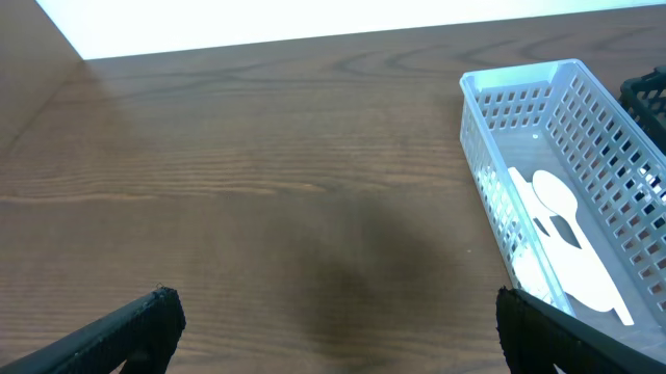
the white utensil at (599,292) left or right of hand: Right.
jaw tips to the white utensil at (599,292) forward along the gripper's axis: 0.155 metres.
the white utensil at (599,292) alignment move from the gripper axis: 0.235 metres to the right, then 0.143 metres down.
